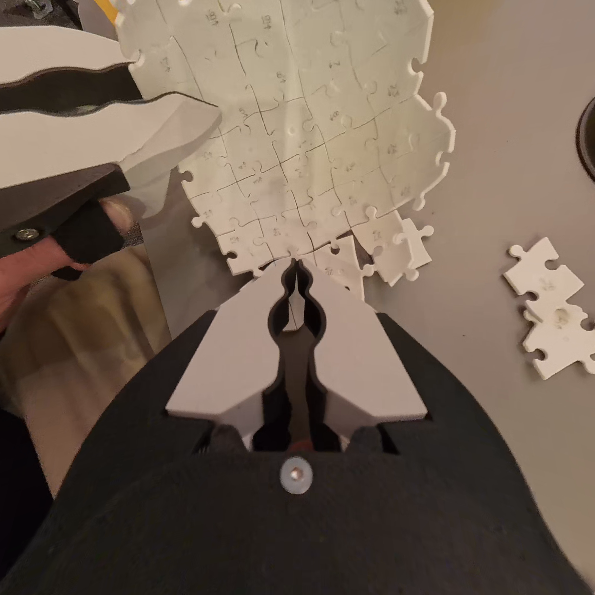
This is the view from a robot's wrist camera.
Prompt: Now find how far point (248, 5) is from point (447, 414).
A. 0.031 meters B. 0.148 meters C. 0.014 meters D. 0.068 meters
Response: B

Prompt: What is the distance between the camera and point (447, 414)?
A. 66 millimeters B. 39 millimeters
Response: A

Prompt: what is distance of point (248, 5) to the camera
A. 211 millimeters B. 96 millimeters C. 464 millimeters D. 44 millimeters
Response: B

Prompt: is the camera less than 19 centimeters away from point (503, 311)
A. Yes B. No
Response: A

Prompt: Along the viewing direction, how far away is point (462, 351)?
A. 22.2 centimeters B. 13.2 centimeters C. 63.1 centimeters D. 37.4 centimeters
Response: B

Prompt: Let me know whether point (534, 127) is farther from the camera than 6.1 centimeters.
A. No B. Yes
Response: B

